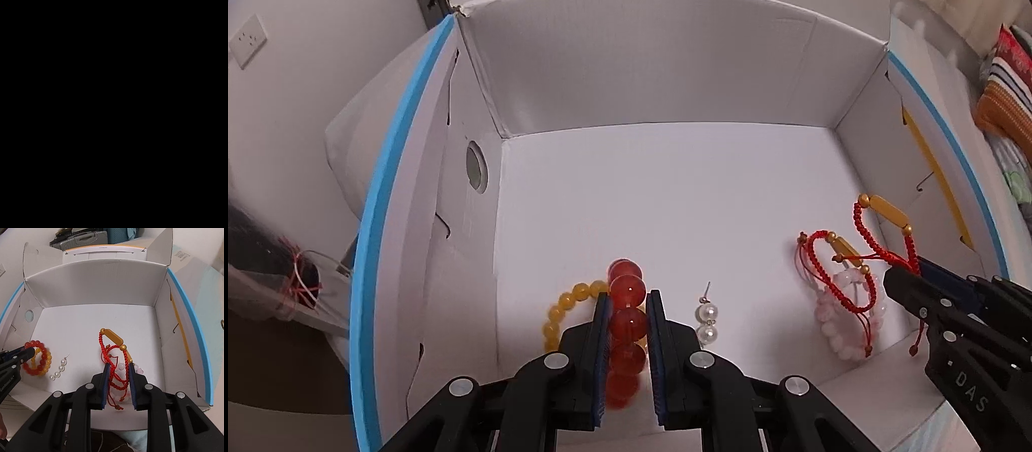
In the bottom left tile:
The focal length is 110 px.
<question>Range to the surface at column 150, row 307? Measure in cm.</question>
<answer>About 24.7 centimetres</answer>
<question>Relative to the camera, is the surface at column 206, row 354 farther off than the surface at column 46, row 395?</question>
<answer>Nope</answer>
<question>Compute the depth of the surface at column 174, row 328 in camera coordinates. Measure in cm.</question>
<answer>About 14.6 centimetres</answer>
